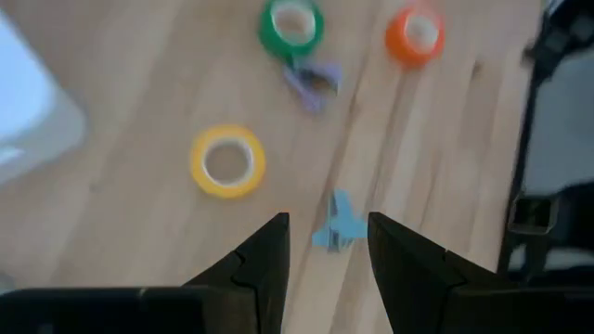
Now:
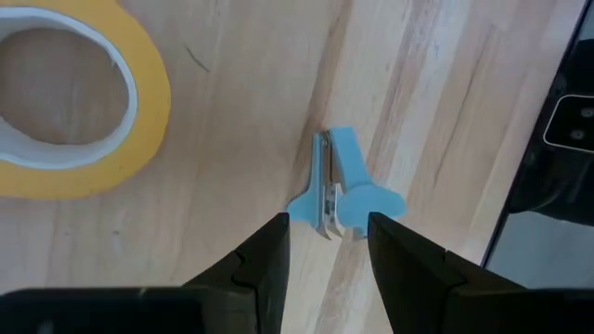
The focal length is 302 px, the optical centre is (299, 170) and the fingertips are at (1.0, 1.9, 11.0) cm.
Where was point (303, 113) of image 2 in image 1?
[323, 185]
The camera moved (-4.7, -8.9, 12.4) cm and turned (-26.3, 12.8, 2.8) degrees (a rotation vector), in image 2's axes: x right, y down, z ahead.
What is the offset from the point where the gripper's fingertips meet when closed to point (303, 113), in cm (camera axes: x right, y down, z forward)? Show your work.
Match in image 1: (323, 185)
Lens distortion: small
With the camera's turn undone = (323, 185) rotated by (26.3, -12.8, -2.8) degrees = (250, 38)
Disparity in y = 38 - 113 = -75 px
Pixels from centre = 38 - 170 = -132 px
Depth = (focal length * move down - pixels from centre * move ahead) / disparity = (302 * (-8.9) - (-132) * 12.4) / (-75) = (-2687.8 - (-1636.8)) / (-75) = -1051 / (-75) = 14.0 cm
Right of the camera = (x - centre x) * depth / focal length = (303 - 299) * 14.0 / 302 = 0.2 cm
Down from the camera = (y - centre y) * depth / focal length = (113 - 170) * 14.0 / 302 = -2.6 cm
Offset = (right, down, depth) - fingertips = (0.2, -2.6, 14.0) - (1.0, 1.9, 11.0) = (-0.8, -4.5, 3.0) cm
Would closing now pinch that exact spot? no
